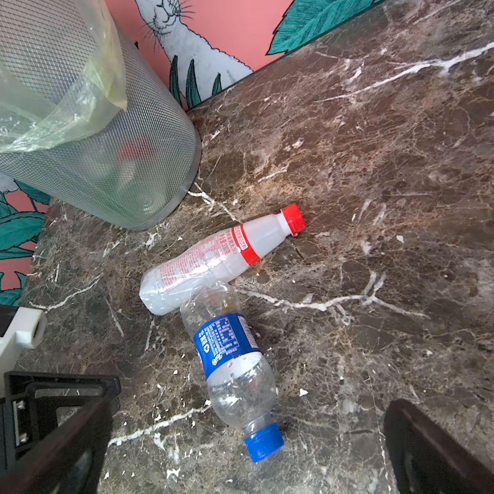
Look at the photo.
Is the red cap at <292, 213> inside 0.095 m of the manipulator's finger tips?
No
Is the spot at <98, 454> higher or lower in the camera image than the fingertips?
Lower
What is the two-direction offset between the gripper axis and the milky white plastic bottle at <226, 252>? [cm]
Left 1.8 cm, down 4.5 cm
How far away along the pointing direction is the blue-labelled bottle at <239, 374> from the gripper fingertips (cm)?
About 10.7 cm
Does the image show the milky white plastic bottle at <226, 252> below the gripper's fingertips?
No
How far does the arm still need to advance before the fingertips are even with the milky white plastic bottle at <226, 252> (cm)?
About 20.8 cm
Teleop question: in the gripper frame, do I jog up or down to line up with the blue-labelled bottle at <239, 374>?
Down
